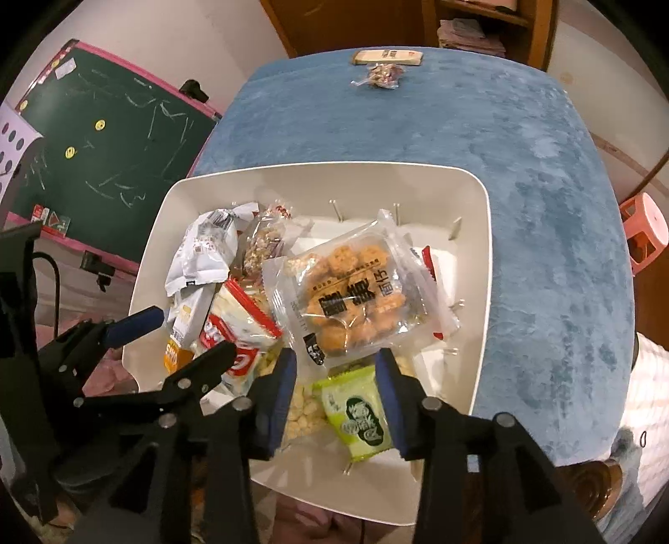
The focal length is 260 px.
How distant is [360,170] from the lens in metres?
0.178

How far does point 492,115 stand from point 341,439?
415 mm

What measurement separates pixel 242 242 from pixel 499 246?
0.850ft

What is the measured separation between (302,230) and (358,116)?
0.188m

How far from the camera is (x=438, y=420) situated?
0.228 ft

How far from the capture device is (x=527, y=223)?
20.6cm

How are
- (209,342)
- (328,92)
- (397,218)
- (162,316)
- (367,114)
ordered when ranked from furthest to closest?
(328,92), (367,114), (397,218), (209,342), (162,316)

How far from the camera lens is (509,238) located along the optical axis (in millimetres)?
209

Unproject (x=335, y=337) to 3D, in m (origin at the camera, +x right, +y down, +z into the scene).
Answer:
(0.000, 0.035, 0.177)

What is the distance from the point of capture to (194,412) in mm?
89

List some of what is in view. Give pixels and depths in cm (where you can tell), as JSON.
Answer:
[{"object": "pink stool", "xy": [644, 234]}, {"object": "white bin", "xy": [481, 268], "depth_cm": 14.6}, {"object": "green pack", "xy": [360, 414], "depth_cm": 16.2}, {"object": "flat beige bar", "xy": [387, 57]}, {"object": "small clear candy pack", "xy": [381, 78]}]

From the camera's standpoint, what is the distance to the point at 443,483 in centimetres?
4.6

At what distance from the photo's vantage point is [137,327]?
0.149 meters

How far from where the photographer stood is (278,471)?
15.7 cm

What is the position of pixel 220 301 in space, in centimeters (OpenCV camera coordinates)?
(-10.2, 1.2, 21.0)

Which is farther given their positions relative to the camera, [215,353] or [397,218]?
[397,218]

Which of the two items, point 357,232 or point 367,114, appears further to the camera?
point 367,114

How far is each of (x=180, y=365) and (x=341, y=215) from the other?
8.66 inches
